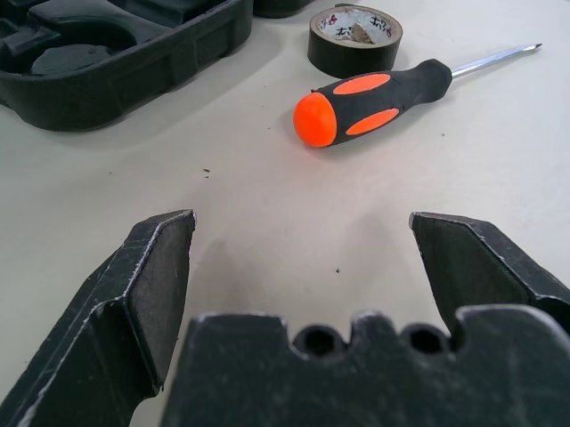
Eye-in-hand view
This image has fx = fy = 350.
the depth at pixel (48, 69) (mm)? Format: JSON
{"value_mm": 151}
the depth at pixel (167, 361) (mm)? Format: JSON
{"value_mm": 71}
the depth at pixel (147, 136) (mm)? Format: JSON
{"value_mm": 154}
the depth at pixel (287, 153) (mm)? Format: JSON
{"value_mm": 154}
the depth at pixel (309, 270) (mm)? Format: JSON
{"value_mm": 118}
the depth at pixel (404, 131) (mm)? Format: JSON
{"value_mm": 166}
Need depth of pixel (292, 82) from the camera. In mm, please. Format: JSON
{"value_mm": 186}
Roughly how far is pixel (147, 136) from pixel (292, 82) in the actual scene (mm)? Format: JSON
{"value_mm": 80}
